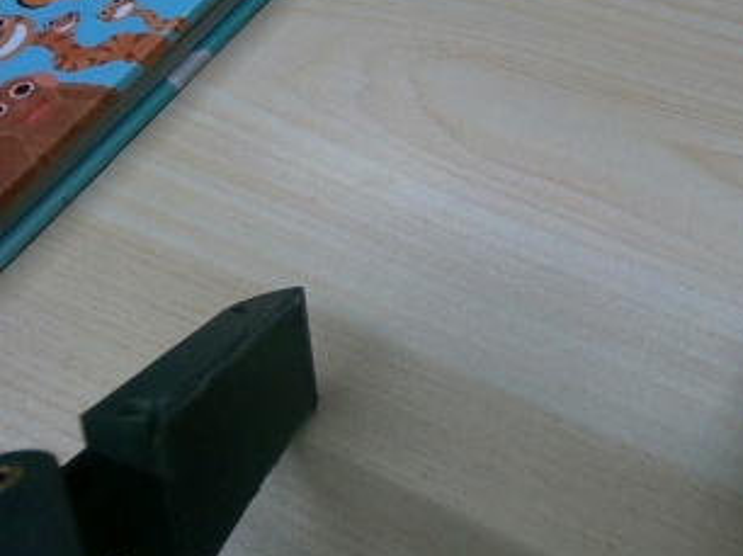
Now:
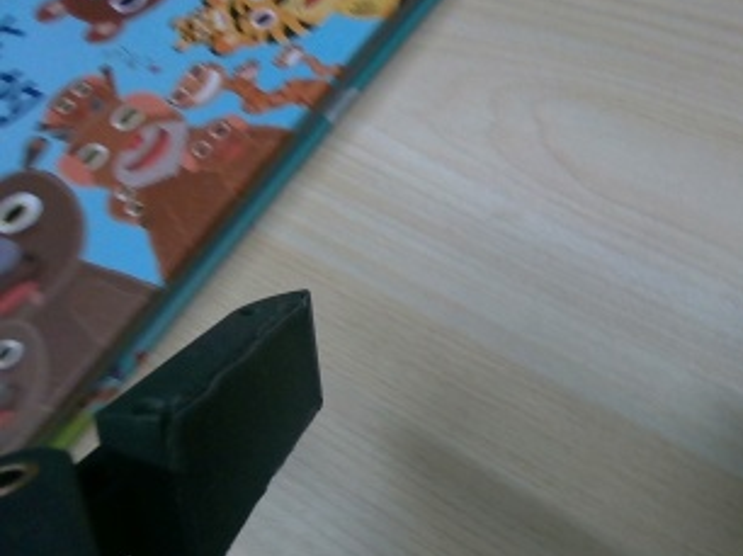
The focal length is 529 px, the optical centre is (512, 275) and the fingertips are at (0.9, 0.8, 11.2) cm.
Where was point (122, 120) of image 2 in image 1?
out of view
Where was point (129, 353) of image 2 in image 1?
out of view
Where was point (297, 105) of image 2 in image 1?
[125, 62]
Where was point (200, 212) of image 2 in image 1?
out of view
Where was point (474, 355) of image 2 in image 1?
[341, 336]
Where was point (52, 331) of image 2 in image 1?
out of view
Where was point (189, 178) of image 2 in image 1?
out of view
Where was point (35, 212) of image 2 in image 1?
out of view
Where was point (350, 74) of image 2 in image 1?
[196, 29]
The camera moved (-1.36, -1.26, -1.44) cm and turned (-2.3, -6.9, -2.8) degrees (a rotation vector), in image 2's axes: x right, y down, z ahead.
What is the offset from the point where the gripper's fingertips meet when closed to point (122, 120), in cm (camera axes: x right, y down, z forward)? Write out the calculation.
In image 1: out of view, so can't triangulate
Depth by eye ≈ 15.2 cm
Right of the camera = (x − centre x) × depth / focal length = (122 − 512) × 15.2 / 529 = -11.2 cm
Down from the camera = (y − centre y) × depth / focal length = (120 − 275) × 15.2 / 529 = -4.5 cm
From the fingertips = (right, down, depth) − fingertips = (-11.2, -4.5, 15.2) − (0.9, 0.8, 11.2) = (-12.1, -5.3, 4.0) cm
Between the fingers? no
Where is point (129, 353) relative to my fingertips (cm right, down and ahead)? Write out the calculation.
In image 1: out of view, so can't triangulate
Depth by eye ≈ 12.6 cm
Right of the camera = (x − centre x) × depth / focal length = (129 − 512) × 12.6 / 529 = -9.1 cm
Down from the camera = (y − centre y) × depth / focal length = (353 − 275) × 12.6 / 529 = 1.9 cm
From the fingertips = (right, down, depth) − fingertips = (-9.1, 1.9, 12.6) − (0.9, 0.8, 11.2) = (-10.0, 1.1, 1.4) cm
Between the fingers? no
